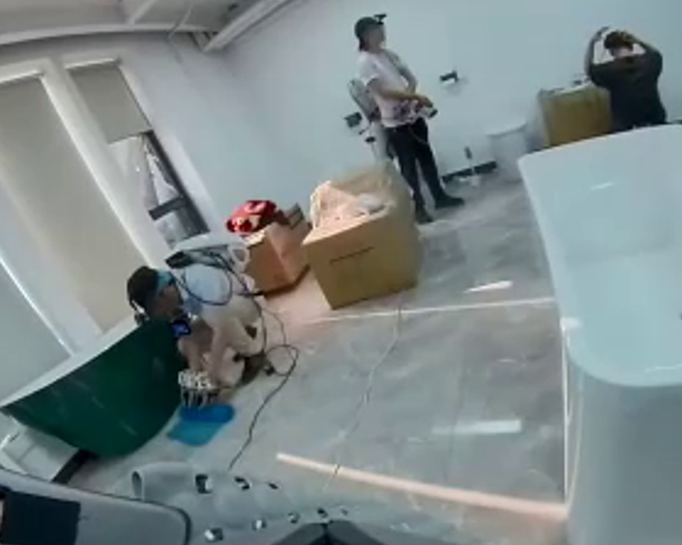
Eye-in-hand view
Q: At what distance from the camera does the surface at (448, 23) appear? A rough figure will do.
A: 3.4 m
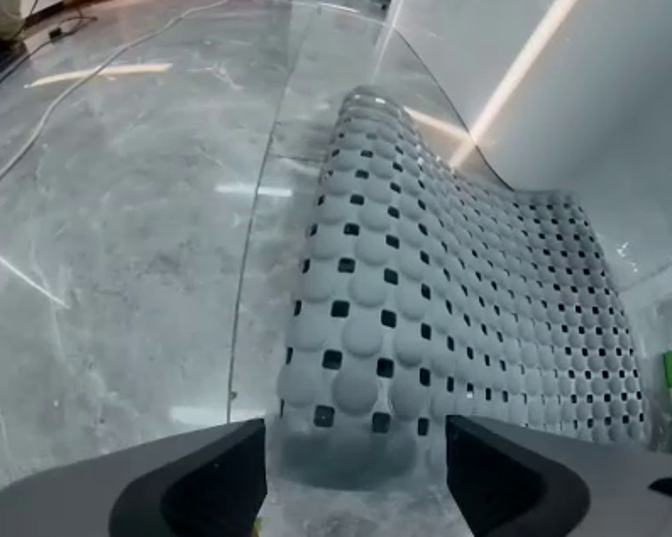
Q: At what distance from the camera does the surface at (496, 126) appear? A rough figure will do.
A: 0.4 m
